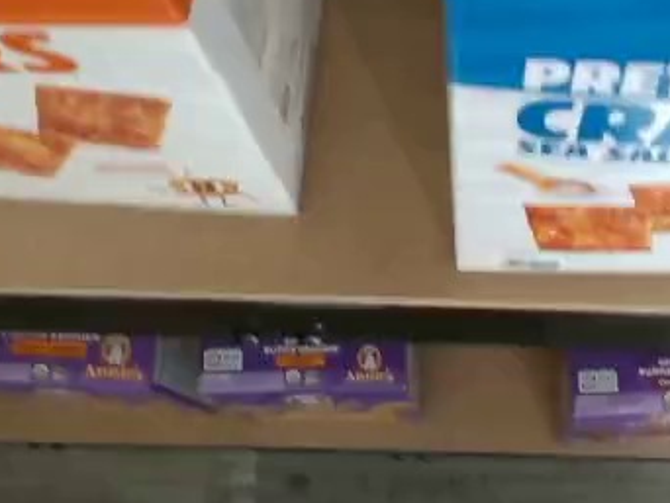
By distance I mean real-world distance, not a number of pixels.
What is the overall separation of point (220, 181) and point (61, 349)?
1.735 feet

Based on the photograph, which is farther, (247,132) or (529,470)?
(529,470)

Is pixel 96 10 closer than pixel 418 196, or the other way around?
pixel 96 10

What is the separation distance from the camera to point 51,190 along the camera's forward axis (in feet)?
1.073

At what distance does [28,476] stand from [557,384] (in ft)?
1.527

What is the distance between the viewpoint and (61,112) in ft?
0.846

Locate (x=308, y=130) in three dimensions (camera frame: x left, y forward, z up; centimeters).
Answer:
(0.8, 33.7, 3.5)

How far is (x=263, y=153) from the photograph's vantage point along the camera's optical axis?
0.920ft

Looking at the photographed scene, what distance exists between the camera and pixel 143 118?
10.17 inches

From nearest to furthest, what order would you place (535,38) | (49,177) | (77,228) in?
1. (535,38)
2. (49,177)
3. (77,228)

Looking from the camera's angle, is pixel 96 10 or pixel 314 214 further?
pixel 314 214

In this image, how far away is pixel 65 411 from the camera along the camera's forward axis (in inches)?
39.87

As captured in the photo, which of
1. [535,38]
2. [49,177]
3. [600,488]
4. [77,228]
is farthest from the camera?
[600,488]

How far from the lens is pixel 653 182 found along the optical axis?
0.241 metres

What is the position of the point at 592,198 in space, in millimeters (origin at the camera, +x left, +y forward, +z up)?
(-56, 254, 11)

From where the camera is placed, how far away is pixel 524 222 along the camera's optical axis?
10.87 inches

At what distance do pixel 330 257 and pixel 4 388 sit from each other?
56.3 centimetres

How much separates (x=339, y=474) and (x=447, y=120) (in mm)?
733

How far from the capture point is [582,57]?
0.184 meters

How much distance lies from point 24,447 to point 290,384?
38.3cm

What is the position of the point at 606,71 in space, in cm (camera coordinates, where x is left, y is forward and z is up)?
(-4.4, 18.8, 2.9)

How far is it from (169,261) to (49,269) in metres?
0.033

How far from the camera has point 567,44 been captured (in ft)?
0.588
